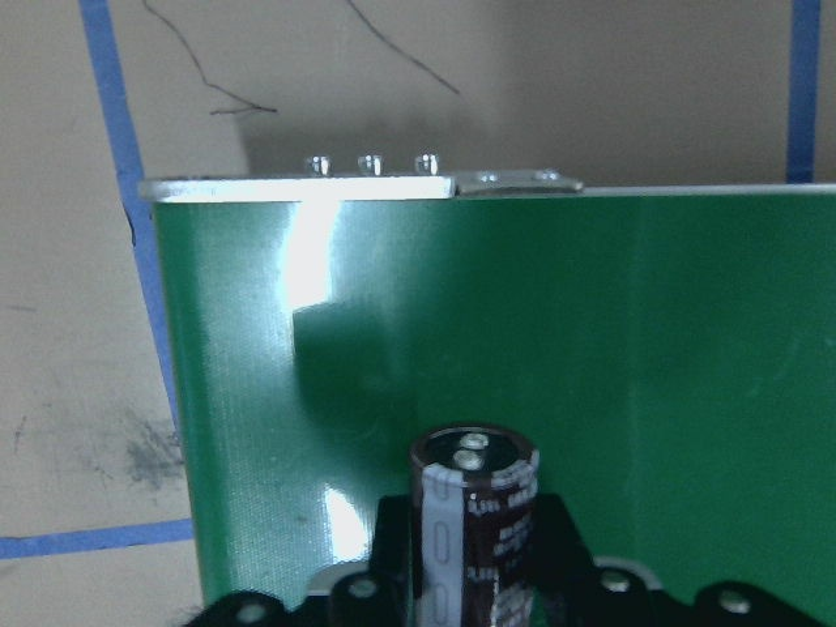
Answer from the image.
(1) tell me up or down in the wrist image to point at the capacitor located at (474, 470)
Solution: Up.
